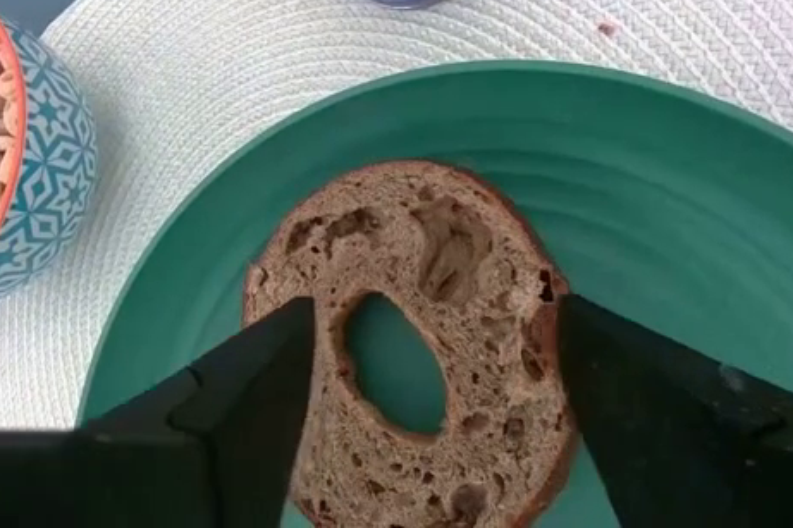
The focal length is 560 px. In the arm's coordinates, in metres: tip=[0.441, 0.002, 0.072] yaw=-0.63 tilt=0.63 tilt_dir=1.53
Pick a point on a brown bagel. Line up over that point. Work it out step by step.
Brown bagel: at (411, 322)
Spot straight below the gripper: (475, 311)
Error right in the picture ≈ -0.019 m
Error up in the picture ≈ -0.003 m
Picture right, in the arm's axes = (cos(yaw), sin(yaw)) = (cos(-0.63), sin(-0.63)) = (0.808, -0.589)
Picture up, in the arm's axes = (-sin(yaw), cos(yaw)) = (0.589, 0.808)
Move = error right · picture right + error up · picture up = -0.019 · (0.808, -0.589) + (-0.003) · (0.589, 0.808) = (-0.017, 0.009) m
Target = tip + move = (0.441, 0.002) + (-0.017, 0.009) = (0.424, 0.011) m
Distance to move = √((-0.017)² + 0.009²) = 0.019 m
Already lined up (within 0.02 m)? 0.019 < 0.02, so yes
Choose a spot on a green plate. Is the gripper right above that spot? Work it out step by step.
Green plate: at (721, 203)
Spot straight below the gripper: (475, 311)
Error right in the picture ≈ 0.060 m
Error up in the picture ≈ 0.028 m
Picture right, in the arm's axes = (cos(yaw), sin(yaw)) = (cos(-0.63), sin(-0.63)) = (0.808, -0.589)
Picture up, in the arm's axes = (-sin(yaw), cos(yaw)) = (0.589, 0.808)
Move = error right · picture right + error up · picture up = 0.060 · (0.808, -0.589) + 0.028 · (0.589, 0.808) = (0.065, -0.013) m
Target = tip + move = (0.441, 0.002) + (0.065, -0.013) = (0.506, -0.011) m
Distance to move = √(0.065² + (-0.013)²) = 0.066 m
Lined up (within 0.02 m)? 0.066 ≥ 0.02, so no
